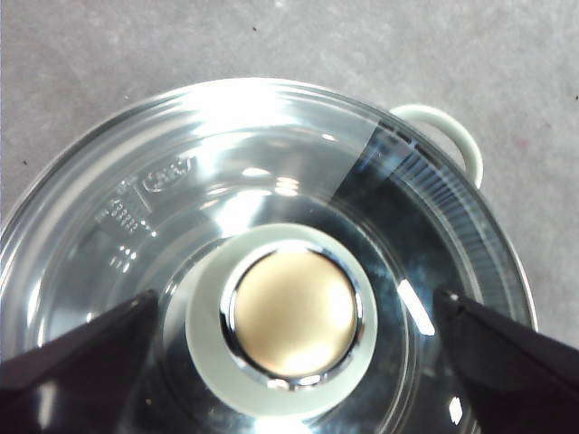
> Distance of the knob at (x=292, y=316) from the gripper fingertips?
0.005 m.
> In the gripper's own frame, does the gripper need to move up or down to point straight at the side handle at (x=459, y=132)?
Move up.
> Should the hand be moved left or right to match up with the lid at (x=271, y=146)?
It's left for the lid at (x=271, y=146).
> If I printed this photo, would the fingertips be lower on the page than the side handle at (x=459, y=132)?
Yes.
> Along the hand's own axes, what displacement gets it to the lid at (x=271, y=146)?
The gripper should go 0.014 m left, 0.030 m up and 0.116 m forward.
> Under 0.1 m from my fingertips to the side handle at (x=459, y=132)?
no
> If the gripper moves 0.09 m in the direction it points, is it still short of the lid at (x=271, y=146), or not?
yes
